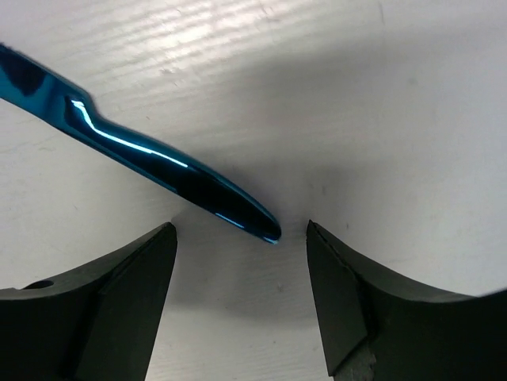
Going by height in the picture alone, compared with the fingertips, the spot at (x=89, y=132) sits higher.
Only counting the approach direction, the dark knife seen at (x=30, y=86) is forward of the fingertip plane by 2.5 centimeters.
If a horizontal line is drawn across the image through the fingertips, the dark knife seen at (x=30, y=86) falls above it.
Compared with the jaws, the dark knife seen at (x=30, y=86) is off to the left.
